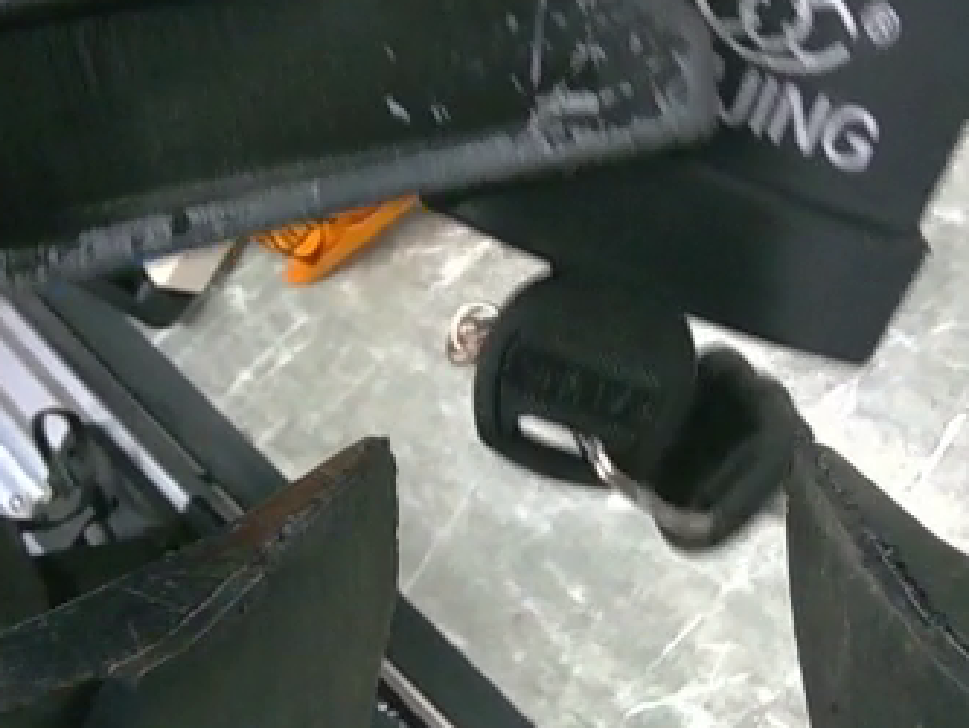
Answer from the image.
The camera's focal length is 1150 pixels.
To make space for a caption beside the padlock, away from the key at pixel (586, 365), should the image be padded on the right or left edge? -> Right
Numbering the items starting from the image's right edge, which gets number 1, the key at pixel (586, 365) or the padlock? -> The padlock
